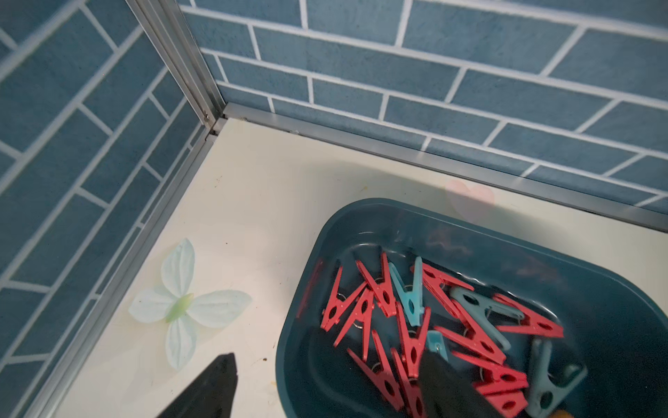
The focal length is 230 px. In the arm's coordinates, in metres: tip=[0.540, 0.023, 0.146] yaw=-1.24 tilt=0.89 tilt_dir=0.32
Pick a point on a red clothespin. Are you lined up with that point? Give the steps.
Red clothespin: pixel (381, 378)
Spot straight below the gripper: (326, 343)
Offset right in the image ≈ 0.048 m
Offset up in the image ≈ -0.025 m
Image right, in the arm's axes = (cos(yaw), sin(yaw)) = (cos(-1.24), sin(-1.24)) = (0.325, -0.946)
Image up, in the arm's axes = (-sin(yaw), cos(yaw)) = (0.946, 0.325)
Move = offset right × image right + offset up × image up = 0.048 × (0.325, -0.946) + (-0.025) × (0.946, 0.325) = (-0.008, -0.054) m
New position = tip + move = (0.540, 0.023) + (-0.008, -0.054) = (0.532, -0.031) m
Length of the move = √((-0.008)² + (-0.054)²) = 0.055 m
Lined up (within 0.02 m)? 0.055 ≥ 0.02, so no
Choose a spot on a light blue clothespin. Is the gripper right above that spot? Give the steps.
Light blue clothespin: pixel (411, 298)
Spot straight below the gripper: (326, 343)
Offset right in the image ≈ 0.080 m
Offset up in the image ≈ 0.036 m
Image right, in the arm's axes = (cos(yaw), sin(yaw)) = (cos(-1.24), sin(-1.24)) = (0.325, -0.946)
Image up, in the arm's axes = (-sin(yaw), cos(yaw)) = (0.946, 0.325)
Move = offset right × image right + offset up × image up = 0.080 × (0.325, -0.946) + 0.036 × (0.946, 0.325) = (0.060, -0.064) m
New position = tip + move = (0.540, 0.023) + (0.060, -0.064) = (0.600, -0.041) m
Length of the move = √(0.060² + (-0.064)²) = 0.088 m
Lined up (within 0.02 m)? 0.088 ≥ 0.02, so no
